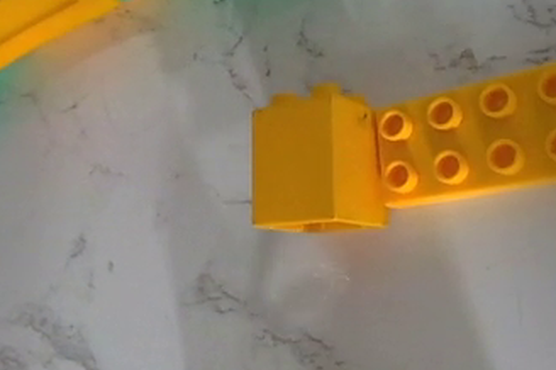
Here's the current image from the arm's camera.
Input: To keep the part of the flat yellow plate at pixel (497,129) in the shot while discarding one half, left or right, which half goes?
Output: left
Input: After mirroring the image left-to-right, is the flat yellow plate at pixel (497,129) on the right or left side?
Output: left
